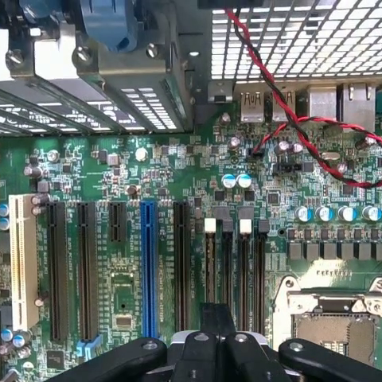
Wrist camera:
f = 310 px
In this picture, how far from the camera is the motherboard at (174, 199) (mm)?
202
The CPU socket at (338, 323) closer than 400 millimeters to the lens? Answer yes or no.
yes
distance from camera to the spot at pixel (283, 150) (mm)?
185
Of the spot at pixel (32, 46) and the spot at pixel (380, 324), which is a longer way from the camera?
spot at pixel (380, 324)
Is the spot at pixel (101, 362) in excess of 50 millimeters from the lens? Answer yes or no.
yes
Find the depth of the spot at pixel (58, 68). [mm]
96
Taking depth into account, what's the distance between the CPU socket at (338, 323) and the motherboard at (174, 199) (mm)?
130
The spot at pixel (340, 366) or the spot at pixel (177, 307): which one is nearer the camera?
spot at pixel (340, 366)
